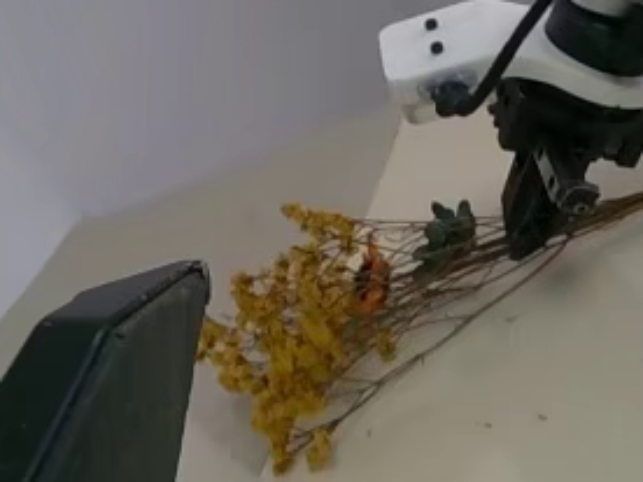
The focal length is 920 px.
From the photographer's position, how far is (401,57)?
413 millimetres

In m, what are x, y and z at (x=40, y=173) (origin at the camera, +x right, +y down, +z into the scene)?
(-0.275, -0.068, 0.940)

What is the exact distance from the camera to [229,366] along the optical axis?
52.6 centimetres

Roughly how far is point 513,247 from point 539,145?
69 millimetres

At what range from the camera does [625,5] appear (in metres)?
0.37

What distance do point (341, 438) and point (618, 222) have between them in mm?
196

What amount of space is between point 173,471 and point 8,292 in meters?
0.81

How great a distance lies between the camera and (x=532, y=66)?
39.1cm

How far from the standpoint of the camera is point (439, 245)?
0.52m

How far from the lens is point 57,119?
0.98 meters

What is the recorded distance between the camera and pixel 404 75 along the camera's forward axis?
0.41m

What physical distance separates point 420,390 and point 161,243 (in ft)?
1.59

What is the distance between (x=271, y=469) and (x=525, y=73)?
254mm

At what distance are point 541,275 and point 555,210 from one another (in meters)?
0.07

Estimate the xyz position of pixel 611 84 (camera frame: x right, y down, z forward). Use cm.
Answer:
(12.6, -6.8, 38.8)

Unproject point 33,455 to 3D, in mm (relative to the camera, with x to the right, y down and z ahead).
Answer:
(-20, 15, 68)

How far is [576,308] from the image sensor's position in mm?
471

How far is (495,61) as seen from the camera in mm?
391
